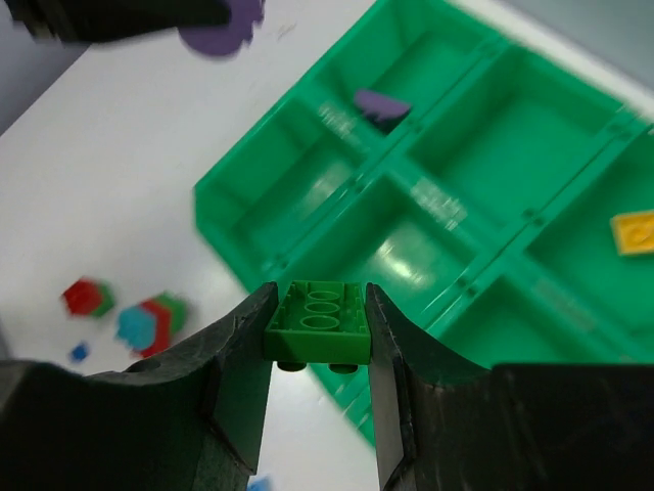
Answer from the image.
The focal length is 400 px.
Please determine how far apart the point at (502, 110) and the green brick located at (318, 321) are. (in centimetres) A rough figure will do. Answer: Estimated: 36 centimeters.
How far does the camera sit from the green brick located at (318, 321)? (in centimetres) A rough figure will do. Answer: 13 centimeters.
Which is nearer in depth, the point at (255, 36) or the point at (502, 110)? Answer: The point at (502, 110) is closer to the camera.
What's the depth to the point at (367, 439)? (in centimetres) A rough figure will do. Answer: Maybe 32 centimeters.
